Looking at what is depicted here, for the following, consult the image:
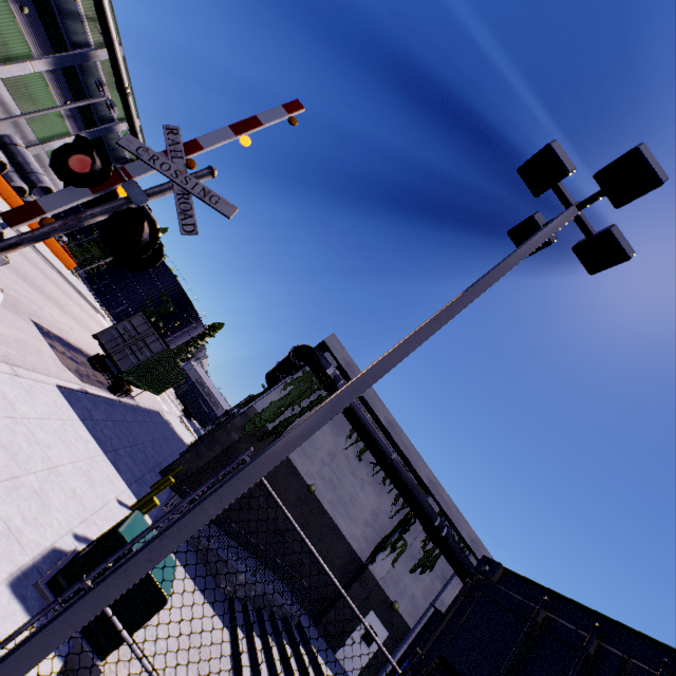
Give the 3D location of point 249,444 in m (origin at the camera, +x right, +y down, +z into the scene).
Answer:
(-4.43, 5.33, 16.98)

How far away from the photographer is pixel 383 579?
57.0 ft

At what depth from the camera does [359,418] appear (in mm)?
17547

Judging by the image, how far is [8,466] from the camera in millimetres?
5637

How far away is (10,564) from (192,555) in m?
8.93

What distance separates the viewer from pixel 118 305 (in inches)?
2240

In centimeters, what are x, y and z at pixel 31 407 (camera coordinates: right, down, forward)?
(-707, 159, 779)

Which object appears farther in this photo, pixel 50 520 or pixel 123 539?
pixel 50 520

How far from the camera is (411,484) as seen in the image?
17.7 metres

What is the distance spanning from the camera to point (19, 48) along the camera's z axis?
2662cm

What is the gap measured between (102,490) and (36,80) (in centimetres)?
3888

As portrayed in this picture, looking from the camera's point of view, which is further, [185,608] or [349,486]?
[349,486]

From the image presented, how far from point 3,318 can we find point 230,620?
39.7 ft

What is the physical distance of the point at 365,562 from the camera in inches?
685

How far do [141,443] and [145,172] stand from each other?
14.0 metres

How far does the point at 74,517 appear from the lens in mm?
6457

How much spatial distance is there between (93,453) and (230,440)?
725 cm

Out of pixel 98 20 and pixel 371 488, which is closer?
pixel 371 488

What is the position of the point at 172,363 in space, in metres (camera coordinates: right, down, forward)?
(-9.65, 1.51, 19.73)

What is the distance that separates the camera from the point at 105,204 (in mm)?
4973

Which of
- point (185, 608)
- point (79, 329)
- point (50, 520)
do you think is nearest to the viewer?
point (50, 520)

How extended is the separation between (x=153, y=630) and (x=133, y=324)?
1300 cm

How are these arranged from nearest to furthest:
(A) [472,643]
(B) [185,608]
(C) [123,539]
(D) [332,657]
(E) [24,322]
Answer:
(A) [472,643], (C) [123,539], (B) [185,608], (E) [24,322], (D) [332,657]
